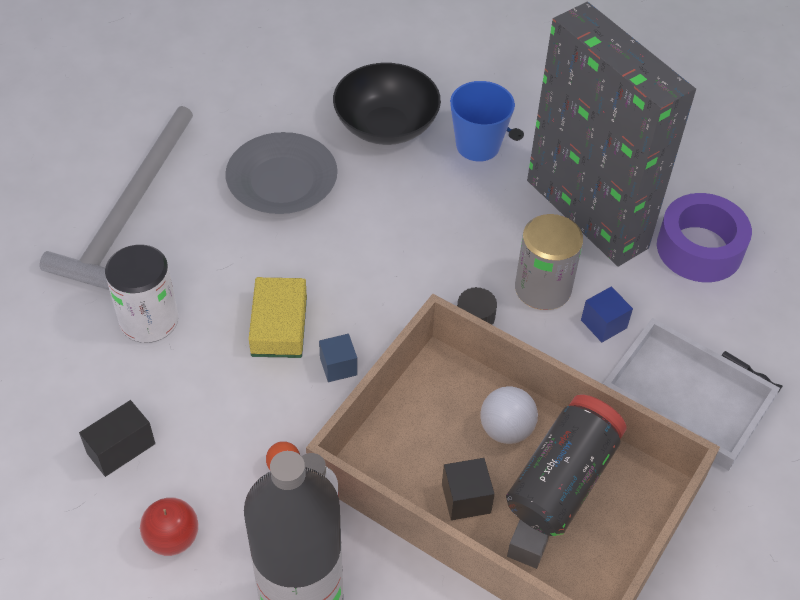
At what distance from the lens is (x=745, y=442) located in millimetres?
1384

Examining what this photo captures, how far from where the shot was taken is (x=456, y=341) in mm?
1466

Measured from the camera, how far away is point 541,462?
1.26 meters

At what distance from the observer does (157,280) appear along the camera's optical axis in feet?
4.59

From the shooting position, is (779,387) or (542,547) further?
(779,387)

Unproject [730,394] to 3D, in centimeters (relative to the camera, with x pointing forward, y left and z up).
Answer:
(144.7, -40.3, -11.5)

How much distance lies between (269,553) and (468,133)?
75.0 cm

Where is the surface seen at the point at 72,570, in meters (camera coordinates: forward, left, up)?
(1.293, 0.357, -0.295)

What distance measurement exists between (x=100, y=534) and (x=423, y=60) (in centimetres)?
87.3

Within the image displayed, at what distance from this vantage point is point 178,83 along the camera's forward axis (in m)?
1.76

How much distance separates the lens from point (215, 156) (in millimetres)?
1673

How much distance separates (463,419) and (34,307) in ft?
1.85

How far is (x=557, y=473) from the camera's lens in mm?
1246

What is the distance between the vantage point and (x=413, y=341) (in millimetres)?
1432

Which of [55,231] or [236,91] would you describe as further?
[236,91]

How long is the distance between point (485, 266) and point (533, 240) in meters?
0.13

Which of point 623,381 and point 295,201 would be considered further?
point 295,201
